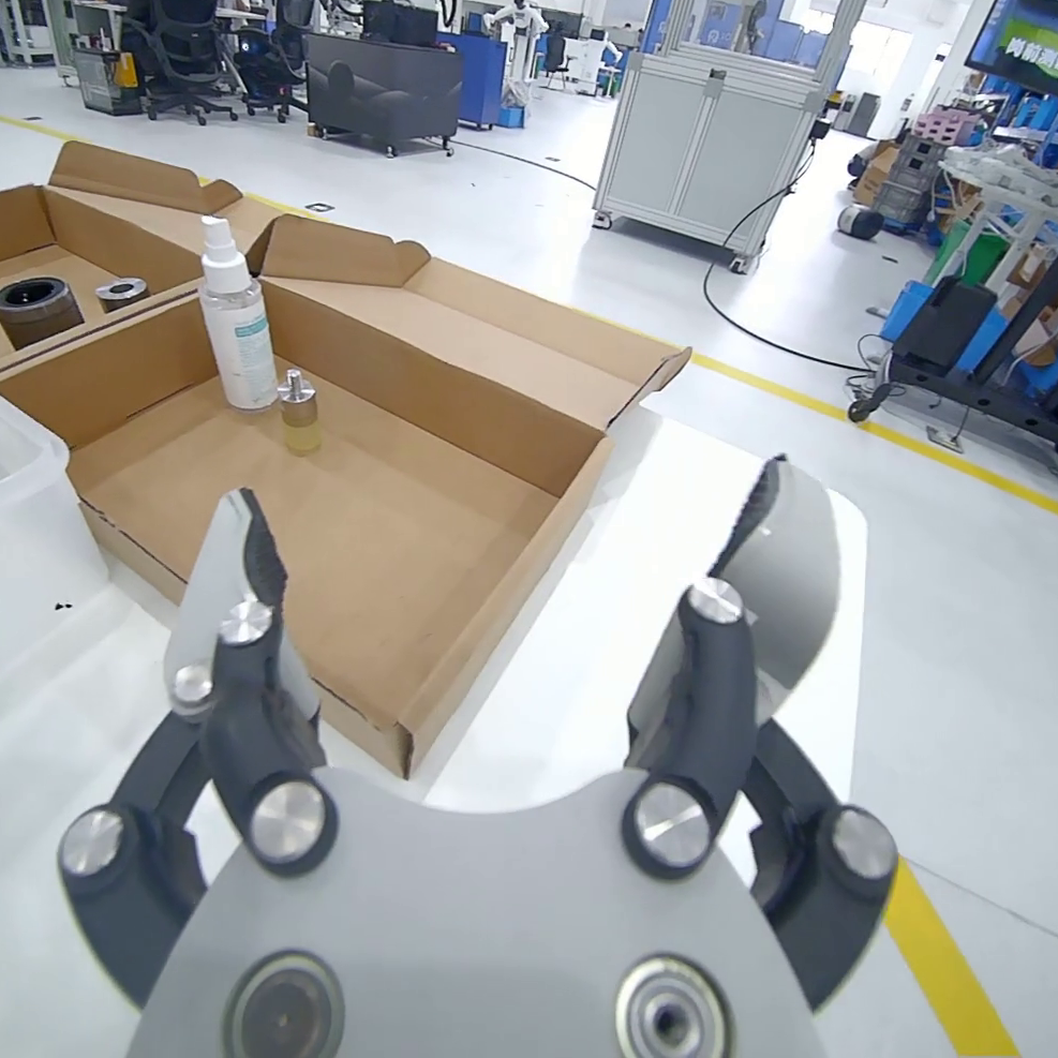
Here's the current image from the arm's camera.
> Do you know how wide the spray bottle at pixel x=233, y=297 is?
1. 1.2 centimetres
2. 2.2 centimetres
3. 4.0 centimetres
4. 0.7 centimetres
3
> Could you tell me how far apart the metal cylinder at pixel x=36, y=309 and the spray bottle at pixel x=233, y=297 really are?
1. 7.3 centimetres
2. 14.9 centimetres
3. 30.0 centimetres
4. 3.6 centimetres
2
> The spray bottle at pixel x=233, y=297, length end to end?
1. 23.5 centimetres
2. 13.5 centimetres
2
